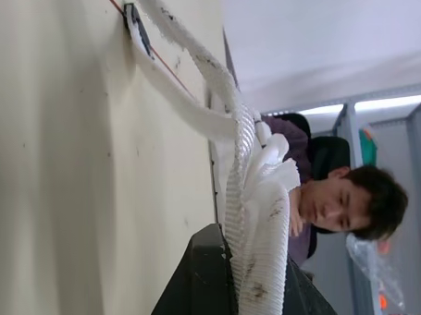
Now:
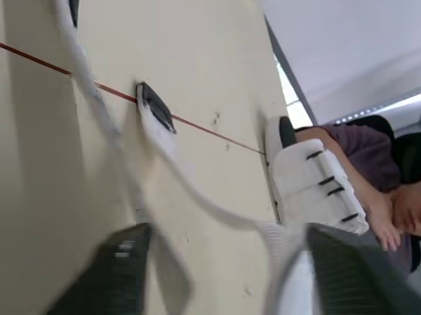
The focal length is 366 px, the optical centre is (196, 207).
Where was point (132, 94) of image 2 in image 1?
[122, 10]
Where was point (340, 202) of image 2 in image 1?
hidden
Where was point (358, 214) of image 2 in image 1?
hidden
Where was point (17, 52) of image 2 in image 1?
out of view
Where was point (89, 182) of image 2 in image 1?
[88, 66]
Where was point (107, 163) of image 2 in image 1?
[102, 58]
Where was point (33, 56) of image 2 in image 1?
out of view
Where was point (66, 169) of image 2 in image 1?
[73, 46]
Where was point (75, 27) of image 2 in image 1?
out of view
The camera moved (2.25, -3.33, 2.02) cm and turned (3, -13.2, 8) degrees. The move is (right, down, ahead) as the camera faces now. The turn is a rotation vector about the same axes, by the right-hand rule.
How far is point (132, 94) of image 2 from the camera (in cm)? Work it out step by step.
Match in image 1: (122, 10)
Lens distortion: small
Without the rotation = (122, 10) rotated by (-3, 13.2, -8) degrees = (184, 45)
Disparity in x = 184 − 132 = 52 px
Pixels from centre = 184 − 196 = -12 px
Depth = (focal length × move right − pixels from centre × move ahead) / disparity = (366 × 2.25 − (-12) × 2.02) / 52 = (823.5 − (-24.24)) / 52 = 847.74 / 52 = 16.3 cm
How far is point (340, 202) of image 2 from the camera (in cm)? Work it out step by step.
Match in image 1: hidden, so can't triangulate
Depth ≈ 34.4 cm
